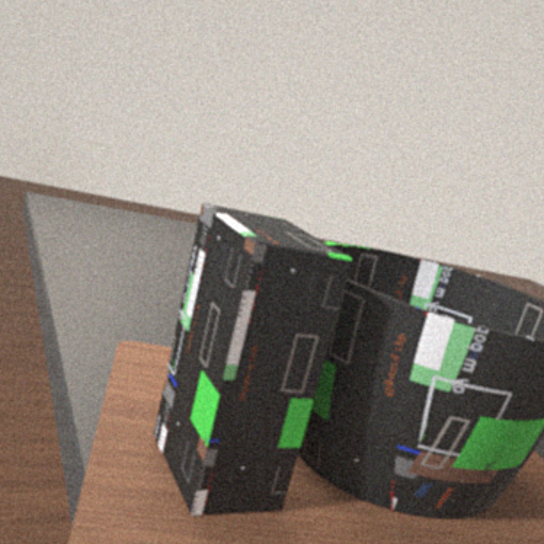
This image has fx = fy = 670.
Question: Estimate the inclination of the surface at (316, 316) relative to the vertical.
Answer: 0 deg

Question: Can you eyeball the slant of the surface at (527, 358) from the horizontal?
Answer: 89 deg

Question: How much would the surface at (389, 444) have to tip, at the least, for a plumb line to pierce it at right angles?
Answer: 78 deg

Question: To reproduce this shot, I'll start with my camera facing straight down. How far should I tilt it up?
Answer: 78 deg

